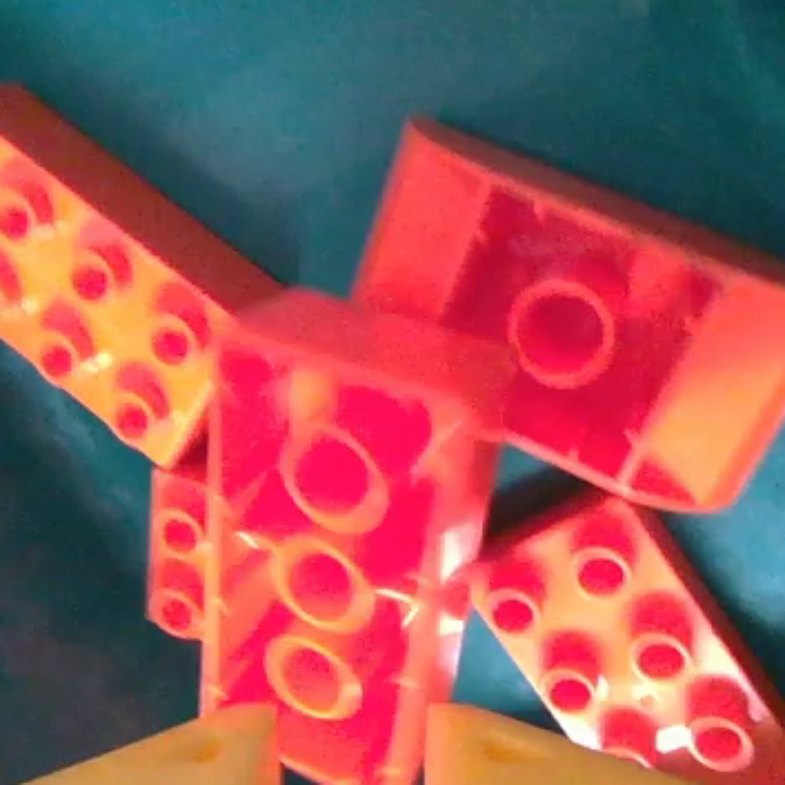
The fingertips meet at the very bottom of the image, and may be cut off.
| required gripper move to reach the orange lego at (336,541) | Left by 0.002 m / up by 0.015 m / forward by 0.017 m |
